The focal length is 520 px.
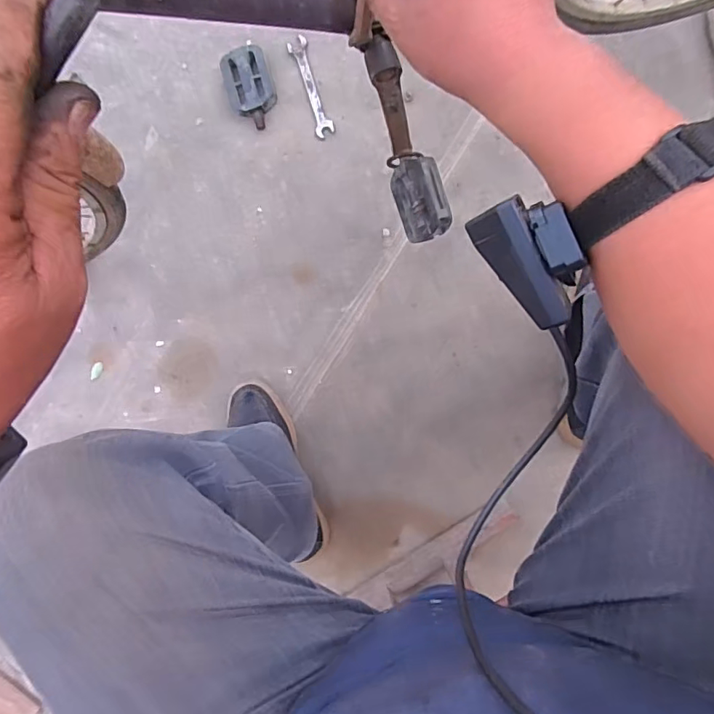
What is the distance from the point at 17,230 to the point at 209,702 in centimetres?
32.0

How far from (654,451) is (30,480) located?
37.9 centimetres

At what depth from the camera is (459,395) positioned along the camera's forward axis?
77.5 cm

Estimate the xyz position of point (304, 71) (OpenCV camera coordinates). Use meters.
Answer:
(-0.077, -0.416, 0.765)

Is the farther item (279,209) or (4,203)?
(279,209)

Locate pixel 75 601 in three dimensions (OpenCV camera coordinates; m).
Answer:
(-0.179, 0.156, 0.334)

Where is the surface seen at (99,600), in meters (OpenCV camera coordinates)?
(-0.165, 0.155, 0.335)

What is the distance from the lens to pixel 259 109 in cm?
76.9

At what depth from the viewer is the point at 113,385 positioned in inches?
32.64

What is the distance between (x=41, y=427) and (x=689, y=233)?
89.3 cm

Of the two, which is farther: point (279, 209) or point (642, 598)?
point (279, 209)

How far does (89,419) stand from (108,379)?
69 mm

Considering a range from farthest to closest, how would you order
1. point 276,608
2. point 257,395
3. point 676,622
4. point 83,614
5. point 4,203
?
point 257,395, point 276,608, point 83,614, point 676,622, point 4,203

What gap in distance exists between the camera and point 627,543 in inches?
11.94

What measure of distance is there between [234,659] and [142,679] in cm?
5.7

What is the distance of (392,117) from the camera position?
524 millimetres

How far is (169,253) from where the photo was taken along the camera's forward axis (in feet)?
2.636

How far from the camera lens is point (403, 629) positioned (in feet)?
1.066

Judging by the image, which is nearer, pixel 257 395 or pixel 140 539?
pixel 140 539

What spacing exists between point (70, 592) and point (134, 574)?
0.038 m

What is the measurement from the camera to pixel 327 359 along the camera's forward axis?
77.7 centimetres

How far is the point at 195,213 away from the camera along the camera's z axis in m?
0.795

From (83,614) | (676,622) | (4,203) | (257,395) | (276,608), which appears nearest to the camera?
(4,203)
